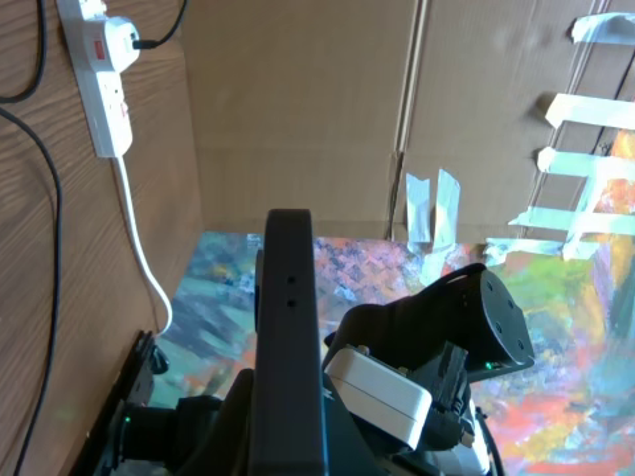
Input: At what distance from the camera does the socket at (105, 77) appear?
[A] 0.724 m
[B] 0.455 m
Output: B
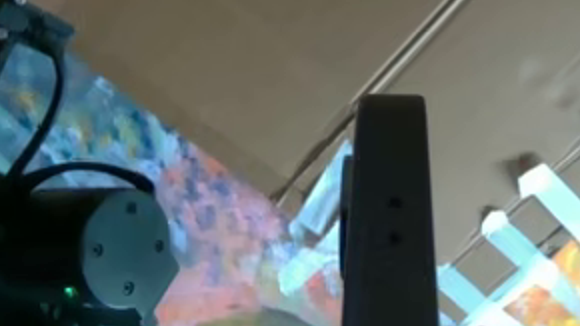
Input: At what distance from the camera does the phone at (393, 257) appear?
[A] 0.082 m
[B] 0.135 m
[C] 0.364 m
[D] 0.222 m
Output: A
